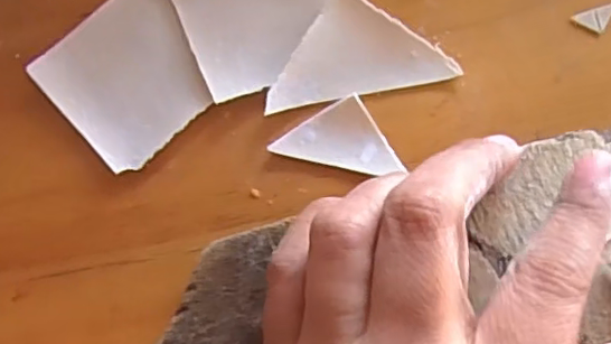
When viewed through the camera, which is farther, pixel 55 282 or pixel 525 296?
pixel 55 282

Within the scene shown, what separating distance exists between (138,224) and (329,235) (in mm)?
81

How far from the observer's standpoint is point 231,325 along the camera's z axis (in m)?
0.201

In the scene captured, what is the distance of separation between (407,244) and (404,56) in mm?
82

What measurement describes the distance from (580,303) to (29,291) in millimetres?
165

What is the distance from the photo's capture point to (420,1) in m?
0.226

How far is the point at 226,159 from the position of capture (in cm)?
22.2

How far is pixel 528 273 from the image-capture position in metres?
0.170

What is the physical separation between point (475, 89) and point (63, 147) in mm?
136

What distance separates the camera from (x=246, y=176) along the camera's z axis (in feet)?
0.725

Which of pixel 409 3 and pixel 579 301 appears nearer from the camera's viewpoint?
pixel 579 301

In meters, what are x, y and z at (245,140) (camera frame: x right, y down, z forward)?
(-0.019, -0.010, 0.221)

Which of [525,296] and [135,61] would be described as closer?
[525,296]

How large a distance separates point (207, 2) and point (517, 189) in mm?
116

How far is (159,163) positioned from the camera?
0.222 meters

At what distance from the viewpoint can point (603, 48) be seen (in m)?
0.224

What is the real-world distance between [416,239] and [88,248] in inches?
4.51

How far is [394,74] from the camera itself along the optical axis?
0.222 meters

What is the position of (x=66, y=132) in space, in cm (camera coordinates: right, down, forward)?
(-7.8, -1.3, 22.3)

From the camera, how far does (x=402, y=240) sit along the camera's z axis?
0.536ft

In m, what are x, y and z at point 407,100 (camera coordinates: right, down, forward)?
(0.033, -0.023, 0.222)
